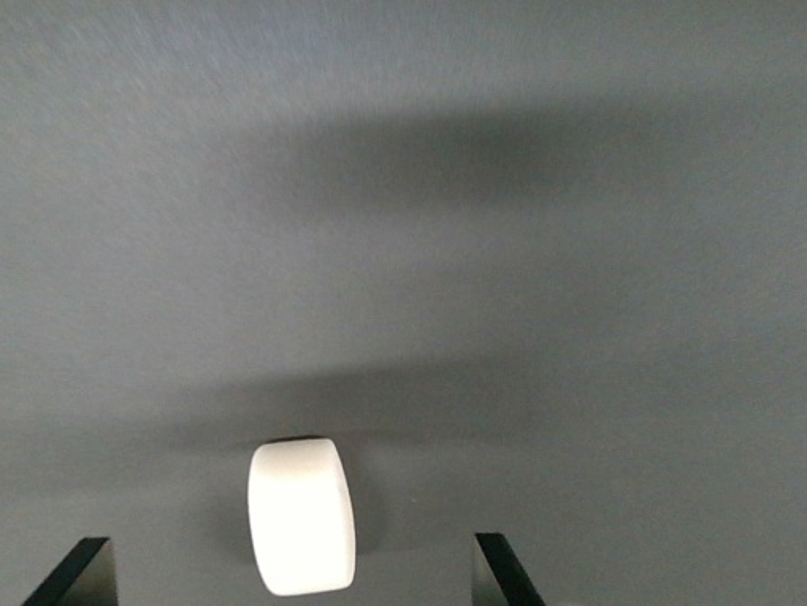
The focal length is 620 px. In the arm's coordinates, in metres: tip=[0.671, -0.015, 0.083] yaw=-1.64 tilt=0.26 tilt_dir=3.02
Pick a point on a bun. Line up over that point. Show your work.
Bun: at (302, 516)
Where the gripper would land: (311, 420)
Error right in the image ≈ -0.003 m
Error up in the image ≈ -0.019 m
Image right, in the arm's axes = (cos(yaw), sin(yaw)) = (cos(-1.64), sin(-1.64)) = (-0.069, -0.998)
Image up, in the arm's axes = (-sin(yaw), cos(yaw)) = (0.998, -0.069)
Move = error right × image right + error up × image up = -0.003 × (-0.069, -0.998) + (-0.019) × (0.998, -0.069) = (-0.019, 0.004) m
New position = tip + move = (0.671, -0.015) + (-0.019, 0.004) = (0.652, -0.011) m
Length of the move = √((-0.019)² + 0.004²) = 0.019 m
Lined up already (within 0.02 m)? 0.019 < 0.02, so yes
